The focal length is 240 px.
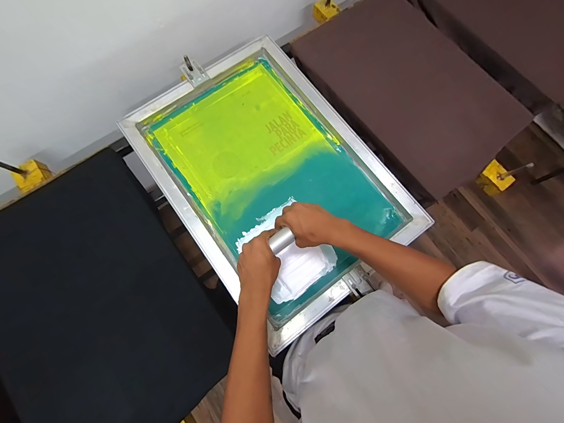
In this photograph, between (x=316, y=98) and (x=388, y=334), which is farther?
(x=316, y=98)

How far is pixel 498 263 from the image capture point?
4.844 feet

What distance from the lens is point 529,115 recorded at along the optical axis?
2.208 feet

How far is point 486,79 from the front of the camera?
0.696 metres

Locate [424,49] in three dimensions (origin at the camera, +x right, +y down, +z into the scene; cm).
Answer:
(40.0, -45.7, 66.7)

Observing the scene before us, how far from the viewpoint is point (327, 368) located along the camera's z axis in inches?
13.02

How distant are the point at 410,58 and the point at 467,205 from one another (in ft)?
4.031

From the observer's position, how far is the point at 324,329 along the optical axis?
1.538 feet

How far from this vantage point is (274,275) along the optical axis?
0.398 meters

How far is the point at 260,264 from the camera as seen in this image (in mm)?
396

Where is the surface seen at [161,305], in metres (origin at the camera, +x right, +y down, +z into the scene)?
(-0.282, 0.220, 0.556)

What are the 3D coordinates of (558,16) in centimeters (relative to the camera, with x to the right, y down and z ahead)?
(96.4, -67.8, 82.5)

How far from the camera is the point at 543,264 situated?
1498mm

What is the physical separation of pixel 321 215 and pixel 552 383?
11.83 inches

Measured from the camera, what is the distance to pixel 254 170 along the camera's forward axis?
0.603 m

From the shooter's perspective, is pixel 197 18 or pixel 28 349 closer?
pixel 28 349

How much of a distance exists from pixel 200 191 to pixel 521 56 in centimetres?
143.1

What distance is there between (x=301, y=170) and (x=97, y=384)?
0.610 meters

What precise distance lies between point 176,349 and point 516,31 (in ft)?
5.371

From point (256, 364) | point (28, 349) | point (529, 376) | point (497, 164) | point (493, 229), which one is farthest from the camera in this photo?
point (493, 229)

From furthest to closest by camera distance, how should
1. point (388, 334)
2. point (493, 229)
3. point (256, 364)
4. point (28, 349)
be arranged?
point (493, 229) → point (28, 349) → point (256, 364) → point (388, 334)

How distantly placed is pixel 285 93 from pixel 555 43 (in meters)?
1.067

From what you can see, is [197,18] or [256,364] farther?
[197,18]
